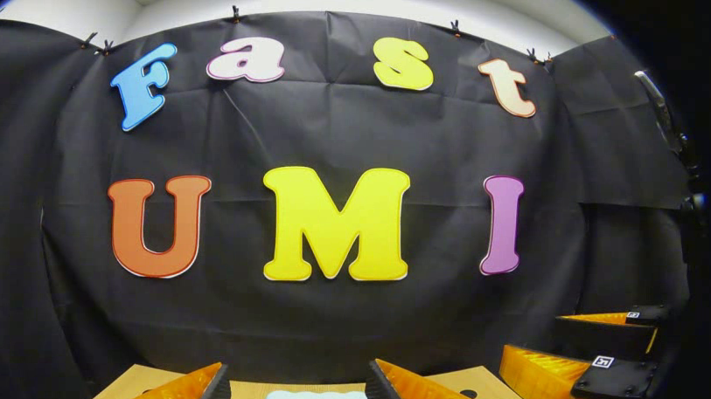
Operator: In this picture, how far from the camera is the spot at pixel (133, 378)?
Robot: about 16.7in
Operator: What depth would a depth sensor at the camera report for the spot at pixel (426, 163)?
Robot: about 27.0in
Operator: please estimate depth for the spot at pixel (246, 116)
Robot: about 24.9in
Operator: how far away is the spot at pixel (268, 155) from the camera in this shot
Robot: about 24.5in
Operator: Does the spot at pixel (413, 195) sit beyond the 10in mark from the camera? Write 1 for yes and 0 for no.
Robot: 1
Operator: Using depth, how far is the spot at pixel (133, 378) from the spot at pixel (246, 116)?
Robot: about 34.3in
Operator: What is the depth value of the spot at pixel (259, 99)?
Robot: about 25.3in
